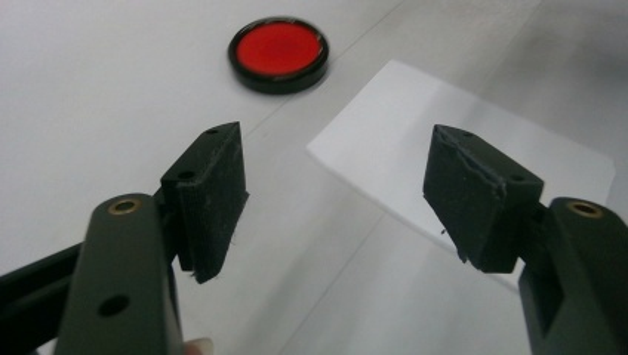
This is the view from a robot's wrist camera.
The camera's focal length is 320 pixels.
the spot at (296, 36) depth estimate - 22.1 cm
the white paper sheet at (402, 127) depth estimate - 19.3 cm
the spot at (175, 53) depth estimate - 23.2 cm
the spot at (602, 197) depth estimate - 16.7 cm
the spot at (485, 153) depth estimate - 8.5 cm
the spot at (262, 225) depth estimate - 16.0 cm
